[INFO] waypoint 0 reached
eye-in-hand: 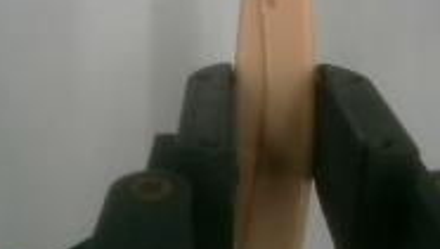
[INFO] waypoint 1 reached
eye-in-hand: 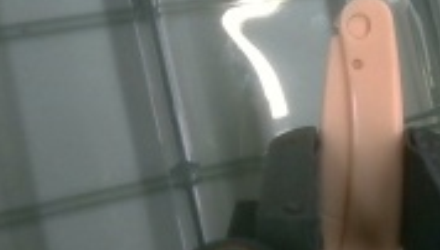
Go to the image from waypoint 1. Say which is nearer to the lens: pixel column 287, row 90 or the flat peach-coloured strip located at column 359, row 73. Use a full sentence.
Of pixel column 287, row 90 and the flat peach-coloured strip located at column 359, row 73, the camera is closer to the flat peach-coloured strip located at column 359, row 73.
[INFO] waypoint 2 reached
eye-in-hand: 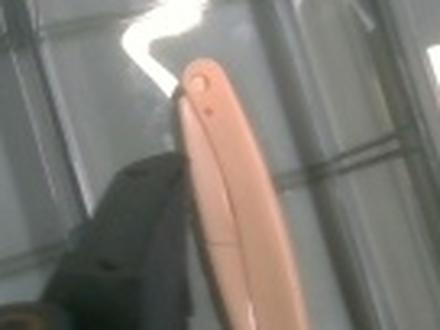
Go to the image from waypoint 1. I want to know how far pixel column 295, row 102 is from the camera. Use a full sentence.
The camera is separated from pixel column 295, row 102 by 16.1 cm.
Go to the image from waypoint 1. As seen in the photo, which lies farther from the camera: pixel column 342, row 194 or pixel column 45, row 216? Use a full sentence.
Between pixel column 342, row 194 and pixel column 45, row 216, the more distant from the lens is pixel column 45, row 216.
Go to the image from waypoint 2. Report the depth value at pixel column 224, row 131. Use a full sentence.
In camera coordinates, pixel column 224, row 131 has a depth of 15.9 cm.
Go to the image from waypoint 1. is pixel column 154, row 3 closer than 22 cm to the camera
yes
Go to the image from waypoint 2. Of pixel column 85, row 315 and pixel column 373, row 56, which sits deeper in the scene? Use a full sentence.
Between pixel column 85, row 315 and pixel column 373, row 56, the one lying at greater depth is pixel column 373, row 56.
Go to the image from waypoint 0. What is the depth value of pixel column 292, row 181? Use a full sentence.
In camera coordinates, pixel column 292, row 181 has a depth of 9.0 cm.
